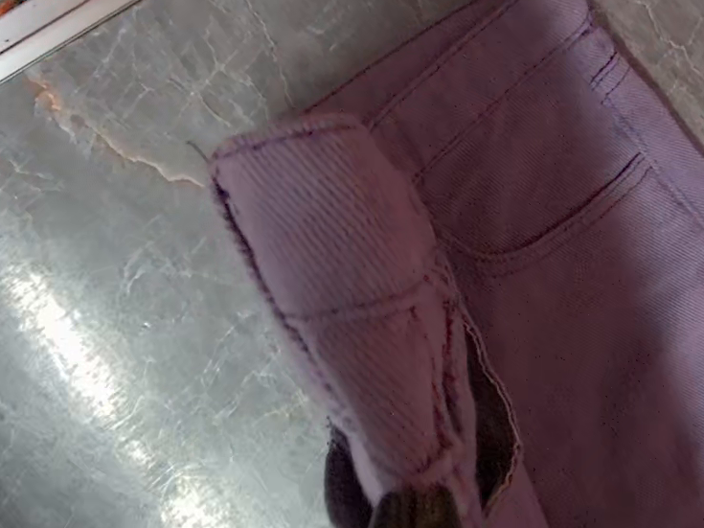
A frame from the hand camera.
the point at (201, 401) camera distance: 298 mm.
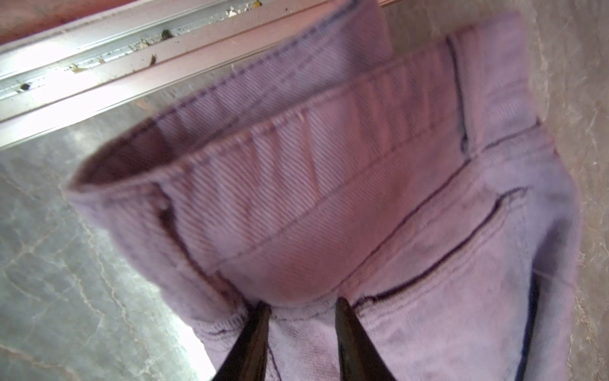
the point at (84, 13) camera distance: 117 mm.
